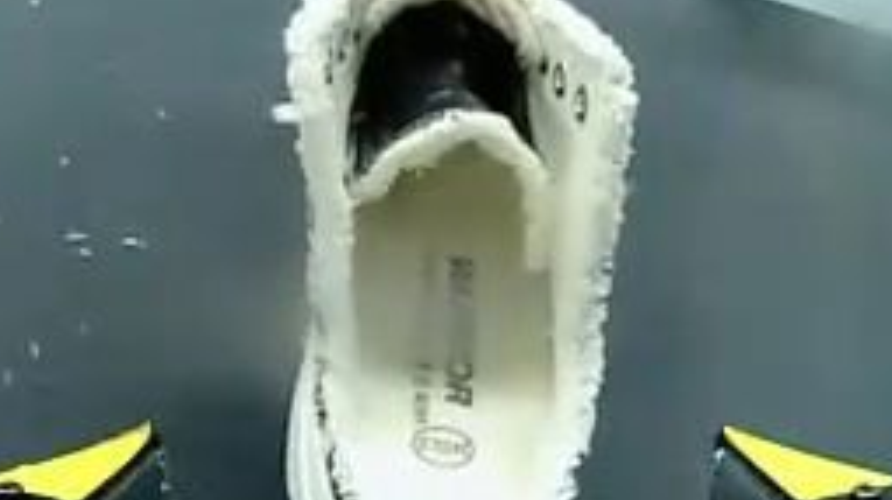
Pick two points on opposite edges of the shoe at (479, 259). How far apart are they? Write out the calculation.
Actual span ≈ 7.5 cm
Edge pixels: (309, 241), (611, 274)
Span in the image = sqrt((611 - 309)^2 + (274 - 241)^2) = 304 px
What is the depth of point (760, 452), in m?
0.095
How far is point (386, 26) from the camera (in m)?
0.222
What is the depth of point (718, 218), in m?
0.300
